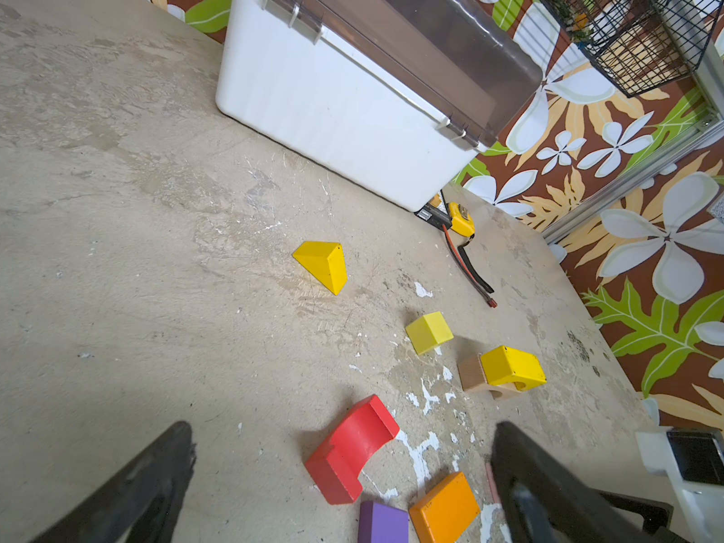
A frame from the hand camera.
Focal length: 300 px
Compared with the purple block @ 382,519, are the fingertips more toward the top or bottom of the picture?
top
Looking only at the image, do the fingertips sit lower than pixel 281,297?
yes
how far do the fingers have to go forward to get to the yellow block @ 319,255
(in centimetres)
20.1
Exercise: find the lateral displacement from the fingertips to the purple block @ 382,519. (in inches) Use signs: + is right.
1.1
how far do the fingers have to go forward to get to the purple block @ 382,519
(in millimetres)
46
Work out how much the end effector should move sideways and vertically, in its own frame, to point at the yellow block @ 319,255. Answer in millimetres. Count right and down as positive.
-19, 31
